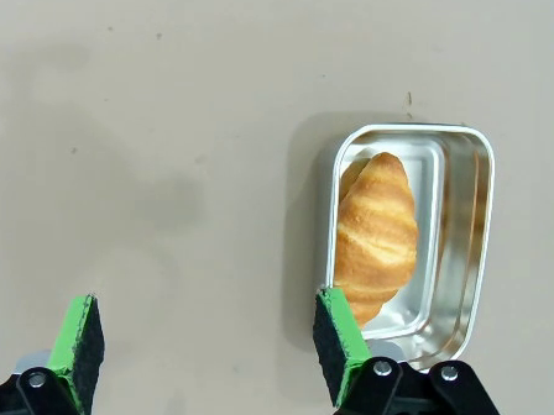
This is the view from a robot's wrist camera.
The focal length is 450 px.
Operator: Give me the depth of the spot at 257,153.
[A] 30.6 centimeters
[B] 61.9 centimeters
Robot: [A] 30.6 centimeters
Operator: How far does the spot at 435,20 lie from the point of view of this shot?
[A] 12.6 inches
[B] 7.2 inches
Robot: [A] 12.6 inches
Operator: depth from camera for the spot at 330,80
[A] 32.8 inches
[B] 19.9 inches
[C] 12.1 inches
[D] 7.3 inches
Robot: [C] 12.1 inches
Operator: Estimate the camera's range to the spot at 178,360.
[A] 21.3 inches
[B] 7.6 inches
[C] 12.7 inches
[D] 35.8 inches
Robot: [C] 12.7 inches
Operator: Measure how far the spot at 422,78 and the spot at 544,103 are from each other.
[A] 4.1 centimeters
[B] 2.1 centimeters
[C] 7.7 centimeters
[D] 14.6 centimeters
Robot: [D] 14.6 centimeters
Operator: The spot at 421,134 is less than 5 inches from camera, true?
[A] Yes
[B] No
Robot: [B] No
